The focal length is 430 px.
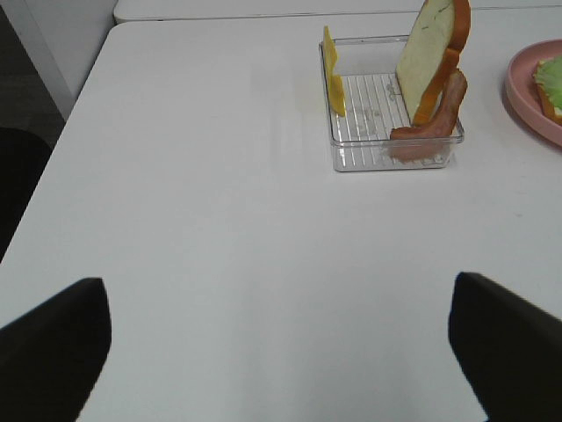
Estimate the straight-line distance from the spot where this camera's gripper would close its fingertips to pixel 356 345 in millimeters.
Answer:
256

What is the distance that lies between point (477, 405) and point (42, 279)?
1.245 ft

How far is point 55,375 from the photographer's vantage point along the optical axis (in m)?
0.094

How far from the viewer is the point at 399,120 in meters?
0.525

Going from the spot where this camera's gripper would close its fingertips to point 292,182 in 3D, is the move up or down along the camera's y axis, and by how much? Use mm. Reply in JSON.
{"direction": "up", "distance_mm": 42}

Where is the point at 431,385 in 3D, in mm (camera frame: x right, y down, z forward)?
(115, 146, 330)

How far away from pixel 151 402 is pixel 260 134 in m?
0.303

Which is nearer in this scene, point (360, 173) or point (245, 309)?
point (245, 309)

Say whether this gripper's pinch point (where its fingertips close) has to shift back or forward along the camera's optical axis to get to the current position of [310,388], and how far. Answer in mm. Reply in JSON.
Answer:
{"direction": "forward", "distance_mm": 211}

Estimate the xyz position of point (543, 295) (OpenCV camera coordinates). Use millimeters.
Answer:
(225, 89, 374)

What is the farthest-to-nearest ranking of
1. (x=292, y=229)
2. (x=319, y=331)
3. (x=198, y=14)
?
(x=198, y=14) > (x=292, y=229) > (x=319, y=331)

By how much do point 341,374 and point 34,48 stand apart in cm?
50.1

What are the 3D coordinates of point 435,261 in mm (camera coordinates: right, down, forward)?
(144, 64, 399)

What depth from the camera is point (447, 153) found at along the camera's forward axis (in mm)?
461

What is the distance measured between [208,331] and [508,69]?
46.3cm

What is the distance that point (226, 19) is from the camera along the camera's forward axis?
2.265ft

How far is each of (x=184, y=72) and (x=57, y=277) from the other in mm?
325

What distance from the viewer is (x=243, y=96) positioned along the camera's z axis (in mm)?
567

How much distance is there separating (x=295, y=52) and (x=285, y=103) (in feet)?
0.375

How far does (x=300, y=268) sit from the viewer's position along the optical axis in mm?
399

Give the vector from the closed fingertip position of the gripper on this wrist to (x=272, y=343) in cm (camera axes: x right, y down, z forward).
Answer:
(-0.5, 9.2, 23.5)

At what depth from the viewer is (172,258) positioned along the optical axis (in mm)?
411

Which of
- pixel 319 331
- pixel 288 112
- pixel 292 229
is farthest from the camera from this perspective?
pixel 288 112

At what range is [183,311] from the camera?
377mm

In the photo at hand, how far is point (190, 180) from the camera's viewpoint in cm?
47.5

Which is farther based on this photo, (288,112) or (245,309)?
(288,112)

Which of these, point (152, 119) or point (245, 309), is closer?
point (245, 309)
